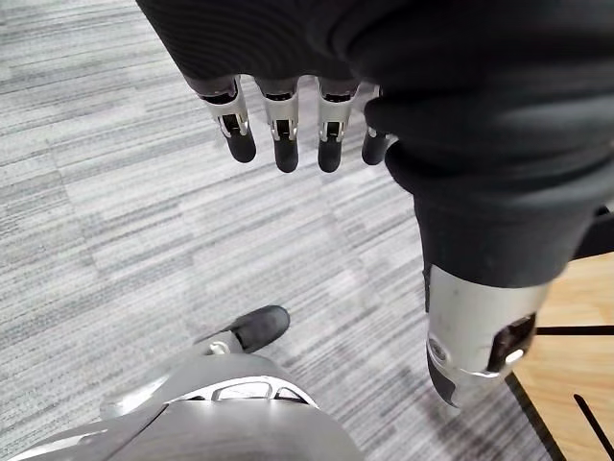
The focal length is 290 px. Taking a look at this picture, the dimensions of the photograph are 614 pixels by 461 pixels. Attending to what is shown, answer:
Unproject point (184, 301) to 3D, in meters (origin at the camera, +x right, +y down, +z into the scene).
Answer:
(-0.232, 0.109, 0.510)

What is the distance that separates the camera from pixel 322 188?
0.637m

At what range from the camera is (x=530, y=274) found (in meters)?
0.059

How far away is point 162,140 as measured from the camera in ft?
1.925

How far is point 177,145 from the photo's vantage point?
591mm

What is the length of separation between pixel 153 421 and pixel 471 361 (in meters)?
0.123

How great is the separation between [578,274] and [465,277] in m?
0.386

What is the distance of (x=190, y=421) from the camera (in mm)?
118

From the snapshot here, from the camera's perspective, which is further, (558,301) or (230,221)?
(230,221)

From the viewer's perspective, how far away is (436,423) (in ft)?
1.744

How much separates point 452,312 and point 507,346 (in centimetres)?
1.7

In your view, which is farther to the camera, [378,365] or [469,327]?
[378,365]

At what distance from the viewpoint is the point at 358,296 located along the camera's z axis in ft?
1.891

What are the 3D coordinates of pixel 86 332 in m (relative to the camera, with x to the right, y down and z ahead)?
(-0.374, 0.153, 0.470)

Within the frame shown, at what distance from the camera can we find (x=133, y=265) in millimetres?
512

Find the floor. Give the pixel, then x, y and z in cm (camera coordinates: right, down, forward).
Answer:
(96, 211), at (-40.2, -5.0, 52.8)

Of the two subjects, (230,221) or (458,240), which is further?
(230,221)

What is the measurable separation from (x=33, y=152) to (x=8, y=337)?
1.095 ft
